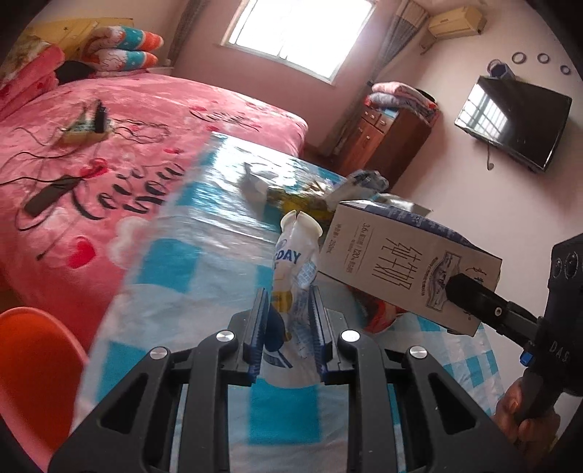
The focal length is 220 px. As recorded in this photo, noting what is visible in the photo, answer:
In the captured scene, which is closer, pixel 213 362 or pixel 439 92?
pixel 213 362

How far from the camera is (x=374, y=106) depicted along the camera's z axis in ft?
5.505

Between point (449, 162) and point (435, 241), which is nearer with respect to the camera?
point (435, 241)

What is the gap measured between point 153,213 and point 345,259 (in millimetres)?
320

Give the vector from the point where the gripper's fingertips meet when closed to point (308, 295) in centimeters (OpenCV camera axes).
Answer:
(1.1, -0.4, -1.8)

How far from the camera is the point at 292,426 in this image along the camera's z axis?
4.68 inches

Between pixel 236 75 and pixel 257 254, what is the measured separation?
106.14 inches

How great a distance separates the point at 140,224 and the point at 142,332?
0.230m

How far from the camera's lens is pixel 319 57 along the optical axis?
1.925m

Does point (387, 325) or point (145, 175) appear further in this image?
point (145, 175)

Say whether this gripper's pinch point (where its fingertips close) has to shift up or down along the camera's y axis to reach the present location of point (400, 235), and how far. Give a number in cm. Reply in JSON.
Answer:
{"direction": "up", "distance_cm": 3.6}

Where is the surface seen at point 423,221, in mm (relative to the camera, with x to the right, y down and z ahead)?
(91, -11, 131)

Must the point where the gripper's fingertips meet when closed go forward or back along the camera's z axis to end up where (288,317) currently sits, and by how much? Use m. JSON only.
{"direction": "back", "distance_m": 0.027}

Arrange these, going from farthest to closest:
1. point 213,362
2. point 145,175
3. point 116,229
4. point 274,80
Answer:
point 274,80, point 145,175, point 116,229, point 213,362

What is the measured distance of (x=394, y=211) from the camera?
0.149m

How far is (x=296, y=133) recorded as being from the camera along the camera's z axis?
1.060 meters

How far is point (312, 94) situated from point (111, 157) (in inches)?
94.38

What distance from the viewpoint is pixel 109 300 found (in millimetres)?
194

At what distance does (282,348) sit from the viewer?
10.3cm

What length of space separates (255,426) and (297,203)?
0.810 feet

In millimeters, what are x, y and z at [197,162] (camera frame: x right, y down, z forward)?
(-147, -122, 327)

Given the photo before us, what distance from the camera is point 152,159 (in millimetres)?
434

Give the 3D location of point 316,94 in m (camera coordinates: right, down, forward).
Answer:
(0.328, -1.630, 2.161)

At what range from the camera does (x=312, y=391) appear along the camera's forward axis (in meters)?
0.146

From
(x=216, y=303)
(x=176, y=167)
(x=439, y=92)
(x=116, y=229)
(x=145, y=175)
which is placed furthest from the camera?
(x=439, y=92)

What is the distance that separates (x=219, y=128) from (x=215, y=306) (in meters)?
0.700

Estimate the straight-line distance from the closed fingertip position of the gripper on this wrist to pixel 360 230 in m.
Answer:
0.076
